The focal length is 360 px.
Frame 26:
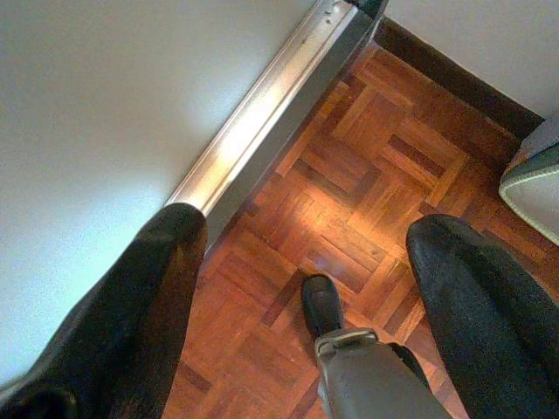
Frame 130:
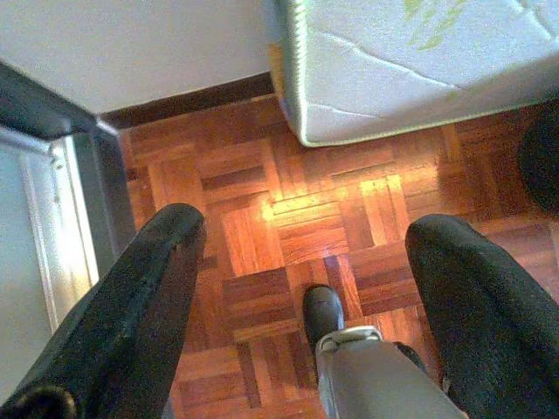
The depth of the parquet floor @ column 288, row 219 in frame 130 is 685 millimetres.
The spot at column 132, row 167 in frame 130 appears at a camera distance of 706 millimetres.
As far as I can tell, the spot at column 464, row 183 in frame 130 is 677 millimetres from the camera.
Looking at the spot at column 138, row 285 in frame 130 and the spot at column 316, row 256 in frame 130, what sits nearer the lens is the spot at column 138, row 285 in frame 130.
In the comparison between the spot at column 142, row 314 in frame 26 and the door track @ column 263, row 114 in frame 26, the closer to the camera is the spot at column 142, row 314 in frame 26.
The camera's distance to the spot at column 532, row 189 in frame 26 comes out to 578 millimetres.
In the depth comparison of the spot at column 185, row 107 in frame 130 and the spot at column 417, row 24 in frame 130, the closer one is the spot at column 417, row 24 in frame 130.
